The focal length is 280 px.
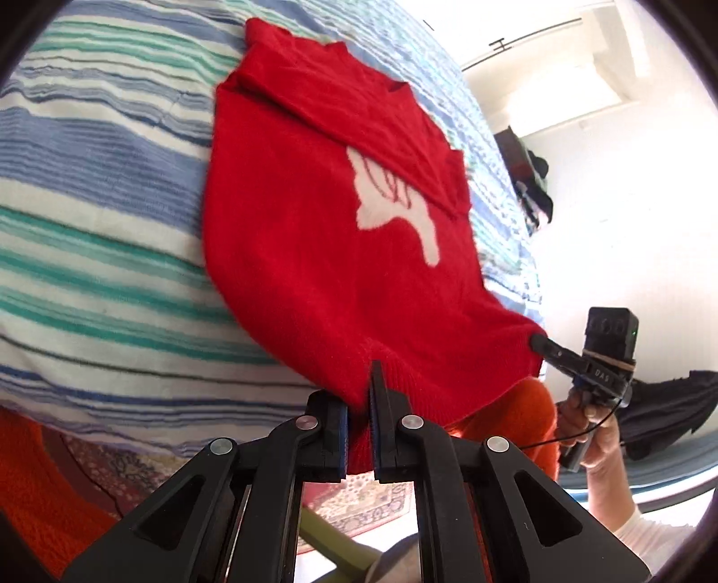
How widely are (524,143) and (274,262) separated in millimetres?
2581

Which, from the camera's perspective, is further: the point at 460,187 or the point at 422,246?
the point at 460,187

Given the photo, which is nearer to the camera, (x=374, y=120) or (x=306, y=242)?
(x=306, y=242)

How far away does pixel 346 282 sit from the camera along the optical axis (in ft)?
0.652

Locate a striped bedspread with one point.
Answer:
[90,224]

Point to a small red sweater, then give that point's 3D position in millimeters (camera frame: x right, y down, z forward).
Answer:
(313, 250), at (-29, -31, 185)

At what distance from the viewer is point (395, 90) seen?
0.353 meters

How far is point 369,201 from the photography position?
236 mm

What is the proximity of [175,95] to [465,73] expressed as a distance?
309.8 cm

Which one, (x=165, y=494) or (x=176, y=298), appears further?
(x=176, y=298)

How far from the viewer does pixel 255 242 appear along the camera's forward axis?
150 millimetres

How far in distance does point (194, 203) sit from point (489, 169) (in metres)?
0.762

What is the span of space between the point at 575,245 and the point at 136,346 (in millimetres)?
2250

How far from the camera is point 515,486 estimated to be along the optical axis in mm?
50

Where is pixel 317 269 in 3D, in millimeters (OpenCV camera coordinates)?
(-26, -17, 184)

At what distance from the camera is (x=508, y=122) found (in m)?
2.391

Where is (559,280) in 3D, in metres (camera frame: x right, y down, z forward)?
(1.484, -0.113, 1.609)

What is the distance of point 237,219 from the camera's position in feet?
0.492

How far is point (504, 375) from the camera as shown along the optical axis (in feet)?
0.797
